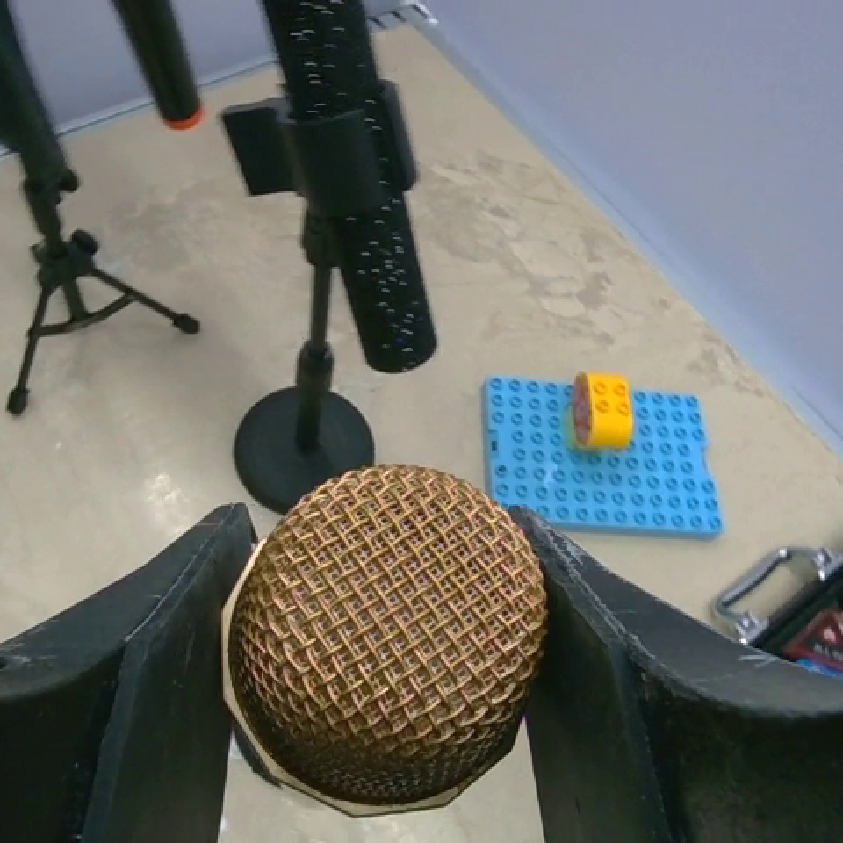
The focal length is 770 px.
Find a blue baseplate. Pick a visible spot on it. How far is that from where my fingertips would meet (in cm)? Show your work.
Where the fingertips would meet: pixel (376, 567), depth ≈ 14.8 cm
Blue baseplate: pixel (638, 490), depth ≈ 61.4 cm
Forward = object depth - fingertip depth = 61.4 - 14.8 = 46.6 cm
Right of the fingertips ≈ 20.5 cm
Down from the fingertips ≈ 2.1 cm
Straight-line distance = √(forward² + right² + down²) = √(46.6² + 20.5² + 2.1²) = 51.0 cm
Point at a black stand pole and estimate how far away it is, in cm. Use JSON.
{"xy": [302, 439], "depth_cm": 57.5}
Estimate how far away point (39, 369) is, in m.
0.606
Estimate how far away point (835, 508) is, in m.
0.658
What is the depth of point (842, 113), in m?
0.579
